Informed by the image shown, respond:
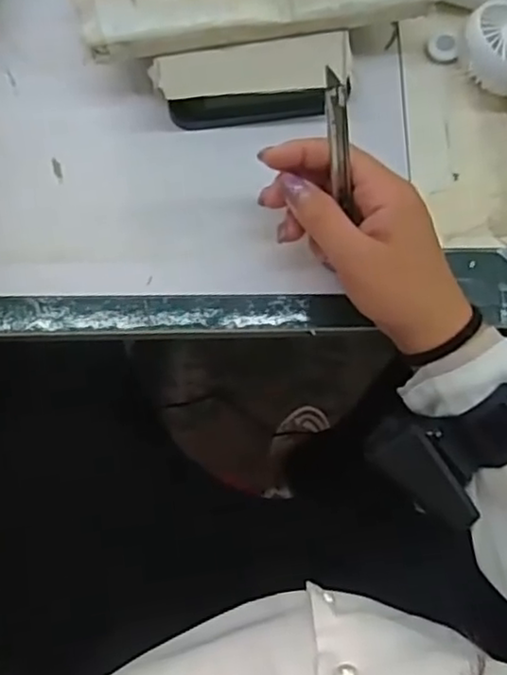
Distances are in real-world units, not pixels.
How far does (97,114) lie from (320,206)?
0.557ft

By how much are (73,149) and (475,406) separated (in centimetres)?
28.7

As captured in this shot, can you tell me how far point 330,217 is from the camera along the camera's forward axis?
1.148ft

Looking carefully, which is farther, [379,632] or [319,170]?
[319,170]

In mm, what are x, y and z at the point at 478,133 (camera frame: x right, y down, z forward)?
(145, -132, 425)

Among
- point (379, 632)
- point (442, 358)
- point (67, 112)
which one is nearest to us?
point (379, 632)

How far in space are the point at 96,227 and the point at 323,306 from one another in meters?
0.149

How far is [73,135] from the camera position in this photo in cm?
41.8

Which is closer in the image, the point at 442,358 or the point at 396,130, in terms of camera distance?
the point at 442,358

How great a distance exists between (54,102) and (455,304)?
28.2cm

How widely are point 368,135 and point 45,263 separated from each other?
22.3 centimetres

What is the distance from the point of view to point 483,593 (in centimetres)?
39.2

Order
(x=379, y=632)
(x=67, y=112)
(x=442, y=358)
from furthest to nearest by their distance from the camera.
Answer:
1. (x=67, y=112)
2. (x=442, y=358)
3. (x=379, y=632)

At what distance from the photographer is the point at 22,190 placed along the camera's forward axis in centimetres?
40.8

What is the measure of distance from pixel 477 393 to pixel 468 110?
19.4 cm

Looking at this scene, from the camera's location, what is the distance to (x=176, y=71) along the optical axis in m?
0.393

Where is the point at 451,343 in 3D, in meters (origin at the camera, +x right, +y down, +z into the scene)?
(0.104, 0.002, 0.351)

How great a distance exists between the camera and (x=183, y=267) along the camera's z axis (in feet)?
1.332

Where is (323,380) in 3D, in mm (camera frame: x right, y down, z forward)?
(115, 68, 1098)

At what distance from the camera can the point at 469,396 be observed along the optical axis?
0.352 m

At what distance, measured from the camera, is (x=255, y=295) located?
0.402m

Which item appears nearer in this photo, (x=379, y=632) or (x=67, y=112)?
(x=379, y=632)

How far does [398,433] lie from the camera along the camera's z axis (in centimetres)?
36.5
